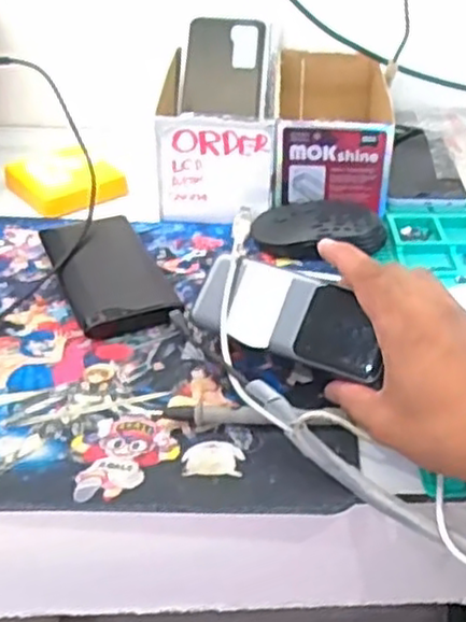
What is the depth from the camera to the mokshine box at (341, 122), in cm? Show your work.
Edge pixels: (333, 53), (333, 199)
True size parallel to the image plane ≈ 13.5 cm
Size in the image = 199 - 53 = 146 px
Focal length ≈ 750 px
Depth = focal length · true size / size in the image = 750 · 13.5 / 146 = 69.3 cm
